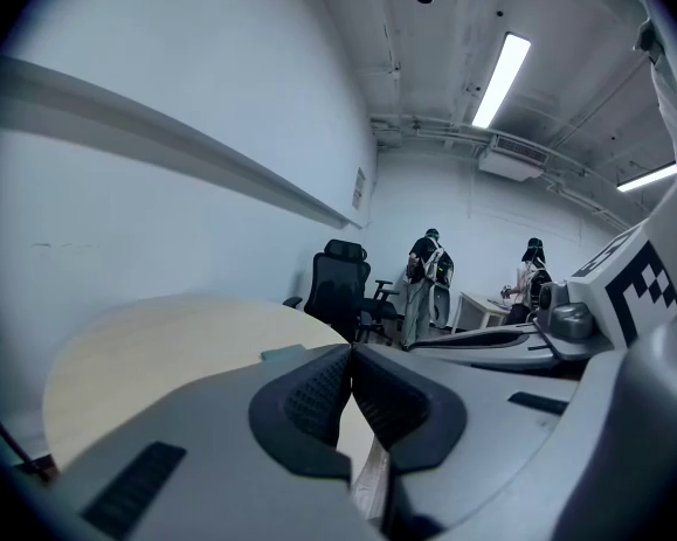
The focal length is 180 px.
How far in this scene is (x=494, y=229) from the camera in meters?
2.540

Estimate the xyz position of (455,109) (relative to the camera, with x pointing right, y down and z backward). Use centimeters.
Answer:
(173.6, -242.2, -170.5)

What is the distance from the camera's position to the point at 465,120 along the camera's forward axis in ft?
6.135

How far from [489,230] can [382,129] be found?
2749mm

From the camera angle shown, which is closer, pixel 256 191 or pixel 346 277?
pixel 256 191

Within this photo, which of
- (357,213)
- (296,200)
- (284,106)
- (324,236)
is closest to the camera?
(284,106)

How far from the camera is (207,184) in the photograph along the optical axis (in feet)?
2.866

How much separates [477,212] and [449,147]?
1406mm

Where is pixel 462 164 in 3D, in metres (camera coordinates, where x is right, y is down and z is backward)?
(2.446, -2.097, -2.661)

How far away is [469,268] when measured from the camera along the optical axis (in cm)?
274.2

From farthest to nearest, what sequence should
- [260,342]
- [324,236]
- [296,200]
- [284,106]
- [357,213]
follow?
[357,213] > [324,236] > [296,200] > [284,106] > [260,342]

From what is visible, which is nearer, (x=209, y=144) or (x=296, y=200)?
(x=209, y=144)

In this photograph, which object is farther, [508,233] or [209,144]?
[508,233]

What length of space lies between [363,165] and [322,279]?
2120 millimetres

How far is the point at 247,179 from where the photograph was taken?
1126 mm

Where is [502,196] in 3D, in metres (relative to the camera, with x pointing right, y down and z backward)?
(3.151, -1.387, -2.432)

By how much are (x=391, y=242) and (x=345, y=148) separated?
1.892m

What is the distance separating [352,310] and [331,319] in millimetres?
242

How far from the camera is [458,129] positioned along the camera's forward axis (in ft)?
6.926

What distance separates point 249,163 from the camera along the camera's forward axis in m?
0.979

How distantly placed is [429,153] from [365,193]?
1.651 metres

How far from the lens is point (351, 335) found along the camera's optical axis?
180.0cm

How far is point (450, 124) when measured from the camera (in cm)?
205.3
